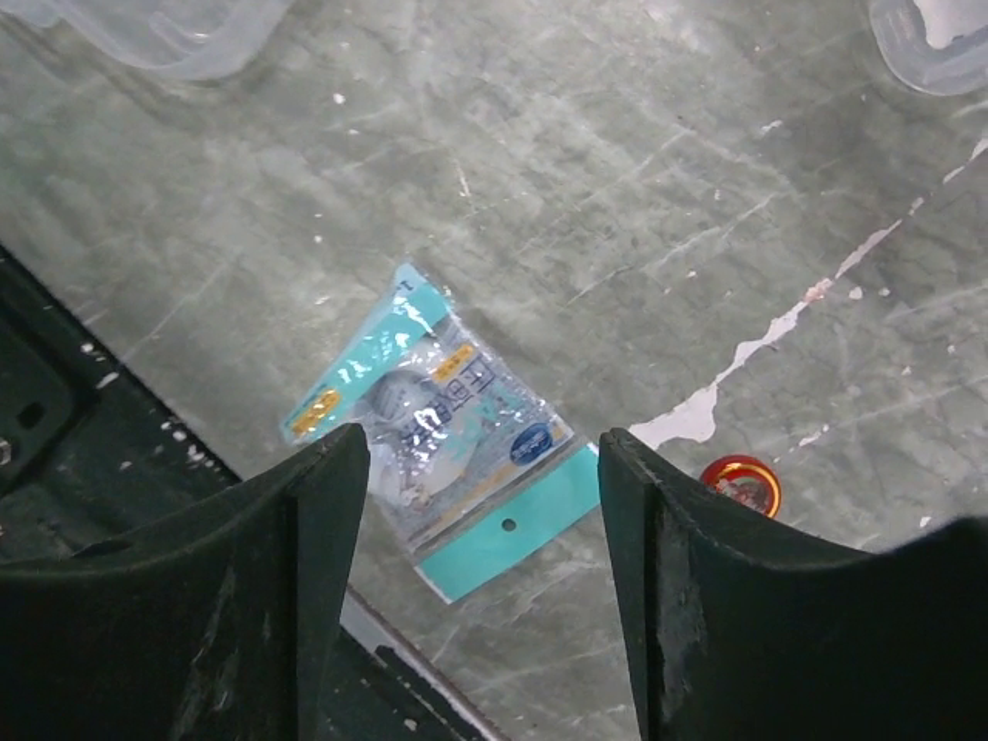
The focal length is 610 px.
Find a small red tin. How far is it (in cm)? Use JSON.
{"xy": [741, 483], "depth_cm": 19.5}
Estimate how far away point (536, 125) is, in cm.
18.8
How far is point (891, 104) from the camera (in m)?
0.18
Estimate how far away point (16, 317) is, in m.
0.21
